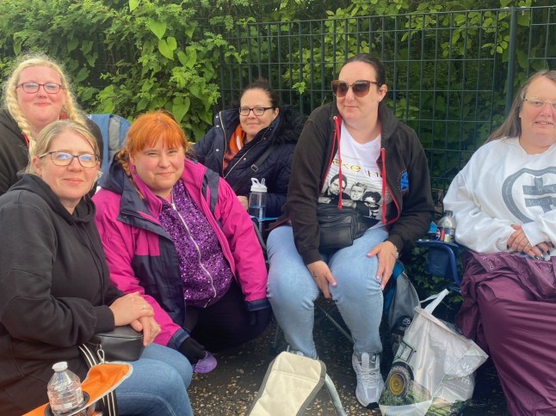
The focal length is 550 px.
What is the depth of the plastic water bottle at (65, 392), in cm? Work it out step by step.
Edge pixels: (60, 361), (60, 415)
Physical span ≈ 16.4 cm
Span in pixels = 415 - 361 = 54 px
Distance from the camera = focal length × physical span / span in pixels = 550 × 16.4 / 54 = 167.0 cm
